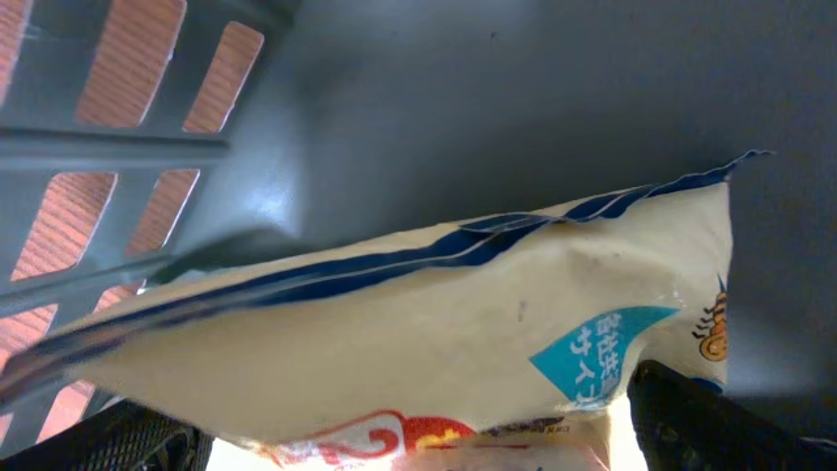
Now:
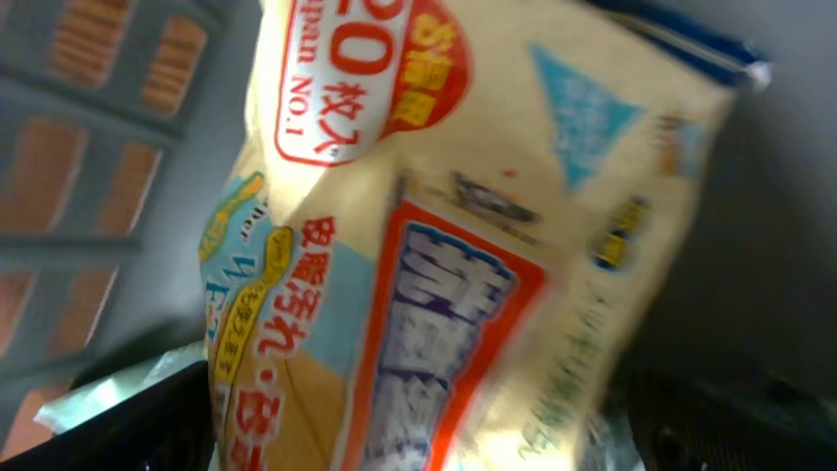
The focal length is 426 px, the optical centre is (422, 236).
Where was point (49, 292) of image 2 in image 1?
[131, 195]
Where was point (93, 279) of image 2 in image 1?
[176, 183]
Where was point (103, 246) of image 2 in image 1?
[190, 147]
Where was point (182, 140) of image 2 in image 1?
[287, 25]
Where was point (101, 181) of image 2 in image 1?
[195, 70]
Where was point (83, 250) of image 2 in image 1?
[169, 151]
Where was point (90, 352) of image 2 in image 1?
[167, 256]
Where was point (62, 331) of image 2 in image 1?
[141, 235]
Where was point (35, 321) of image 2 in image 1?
[117, 224]
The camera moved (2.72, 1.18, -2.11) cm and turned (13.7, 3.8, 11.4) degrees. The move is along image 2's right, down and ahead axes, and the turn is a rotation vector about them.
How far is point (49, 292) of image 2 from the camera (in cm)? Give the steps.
Same point in image 1: (131, 195)
Lens distortion: small
Corrected for the turn = (131, 195) rotated by (-13.7, -3.8, -11.4) degrees = (88, 363)
Disparity in y = 363 - 292 = 71 px
Pixels from centre = 363 - 236 = 127 px
Depth = (focal length × move down - pixels from centre × move ahead) / disparity = (426 × 1.18 - 127 × (-2.11)) / 71 = (502.68 - (-267.97)) / 71 = 770.65 / 71 = 10.9 cm
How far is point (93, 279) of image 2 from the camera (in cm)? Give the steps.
Same point in image 1: (176, 183)
Lens distortion: small
Corrected for the turn = (176, 183) rotated by (-13.7, -3.8, -11.4) degrees = (138, 340)
Disparity in y = 340 - 279 = 61 px
Pixels from centre = 340 - 236 = 104 px
Depth = (focal length × move down - pixels from centre × move ahead) / disparity = (426 × 1.18 - 104 × (-2.11)) / 61 = (502.68 - (-219.44)) / 61 = 722.12 / 61 = 11.8 cm
